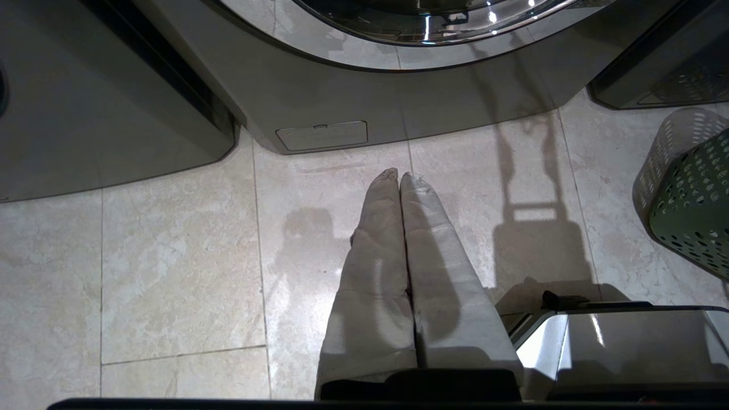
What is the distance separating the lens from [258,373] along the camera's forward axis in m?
0.73

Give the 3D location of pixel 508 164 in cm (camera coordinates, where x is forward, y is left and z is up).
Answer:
(78.4, -30.2, 9.5)

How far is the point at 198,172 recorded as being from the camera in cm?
80.0

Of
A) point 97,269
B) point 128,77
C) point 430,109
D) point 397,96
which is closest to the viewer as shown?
point 128,77

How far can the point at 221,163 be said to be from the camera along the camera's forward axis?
804 mm

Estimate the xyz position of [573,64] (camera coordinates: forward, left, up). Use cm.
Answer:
(59.2, -33.3, 23.1)

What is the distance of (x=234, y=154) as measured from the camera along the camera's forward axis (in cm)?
80.8

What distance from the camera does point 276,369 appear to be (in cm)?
72.8

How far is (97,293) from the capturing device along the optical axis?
77.2cm

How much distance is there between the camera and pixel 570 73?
2.047 ft

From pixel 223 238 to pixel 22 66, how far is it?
43.6cm

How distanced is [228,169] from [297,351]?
405mm

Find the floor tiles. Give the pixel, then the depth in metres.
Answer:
[171, 257], 0.774 metres

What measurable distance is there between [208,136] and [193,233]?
214 millimetres

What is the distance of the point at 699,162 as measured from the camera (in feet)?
2.07

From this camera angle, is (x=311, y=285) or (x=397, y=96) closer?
(x=397, y=96)

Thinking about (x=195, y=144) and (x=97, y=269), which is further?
(x=97, y=269)

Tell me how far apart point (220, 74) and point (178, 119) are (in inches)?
7.14
